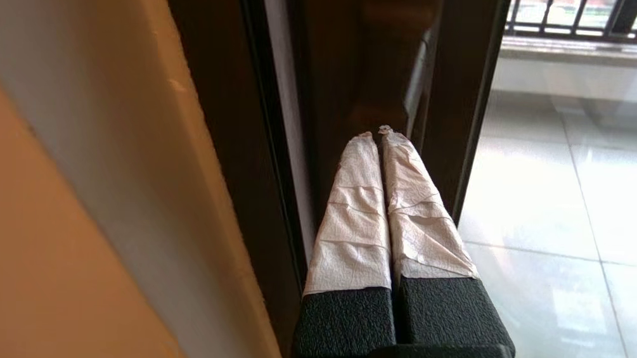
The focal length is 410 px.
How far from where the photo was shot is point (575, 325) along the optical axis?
117.4cm

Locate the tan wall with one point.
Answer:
(29, 157)

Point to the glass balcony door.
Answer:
(379, 30)

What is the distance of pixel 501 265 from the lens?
1.34 metres

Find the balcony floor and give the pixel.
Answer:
(599, 190)

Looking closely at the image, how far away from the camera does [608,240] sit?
1.37 m

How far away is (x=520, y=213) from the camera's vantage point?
1.49 m

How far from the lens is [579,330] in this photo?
116.5 centimetres

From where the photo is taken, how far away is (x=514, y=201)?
1523 millimetres

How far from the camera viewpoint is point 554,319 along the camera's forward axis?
47.09 inches

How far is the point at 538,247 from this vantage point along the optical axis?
137.9 cm
